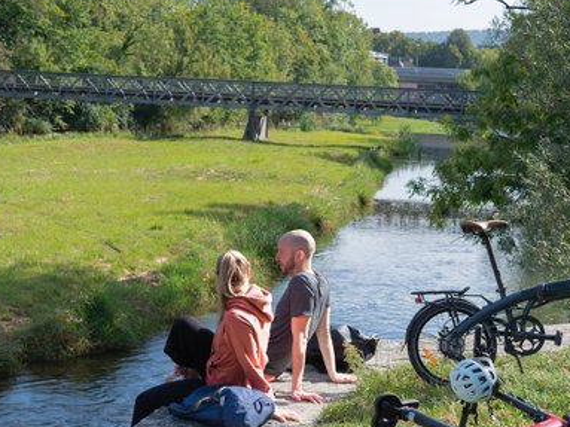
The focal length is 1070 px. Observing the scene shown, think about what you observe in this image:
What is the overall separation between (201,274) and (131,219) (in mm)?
6186

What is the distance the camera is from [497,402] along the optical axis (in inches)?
308

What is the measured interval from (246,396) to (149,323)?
10.5m

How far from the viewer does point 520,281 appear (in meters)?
21.3

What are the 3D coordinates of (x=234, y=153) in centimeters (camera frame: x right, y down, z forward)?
(-252, -296, 5301)

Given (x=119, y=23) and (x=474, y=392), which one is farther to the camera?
(x=119, y=23)

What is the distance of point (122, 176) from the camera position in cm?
3823

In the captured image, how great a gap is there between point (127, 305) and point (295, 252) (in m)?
10.3

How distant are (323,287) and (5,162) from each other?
1355 inches

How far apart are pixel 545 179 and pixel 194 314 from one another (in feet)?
22.2

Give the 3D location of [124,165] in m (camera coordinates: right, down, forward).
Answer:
(-6.50, -1.93, 43.10)

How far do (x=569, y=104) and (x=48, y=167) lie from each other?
25.7 metres

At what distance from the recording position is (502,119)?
981 inches

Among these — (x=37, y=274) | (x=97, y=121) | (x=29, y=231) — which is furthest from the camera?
(x=97, y=121)

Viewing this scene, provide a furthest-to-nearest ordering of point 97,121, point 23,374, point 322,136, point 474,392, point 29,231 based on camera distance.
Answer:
point 322,136
point 97,121
point 29,231
point 23,374
point 474,392

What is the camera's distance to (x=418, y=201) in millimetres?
42341

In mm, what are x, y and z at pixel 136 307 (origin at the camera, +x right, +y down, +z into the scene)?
(-2609, 1644, 18670)

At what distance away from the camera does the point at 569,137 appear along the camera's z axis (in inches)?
714

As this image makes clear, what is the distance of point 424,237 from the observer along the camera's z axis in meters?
32.5

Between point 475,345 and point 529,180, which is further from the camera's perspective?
point 529,180

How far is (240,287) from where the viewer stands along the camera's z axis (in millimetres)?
8210

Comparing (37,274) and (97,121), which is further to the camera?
(97,121)

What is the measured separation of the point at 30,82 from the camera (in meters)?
60.5
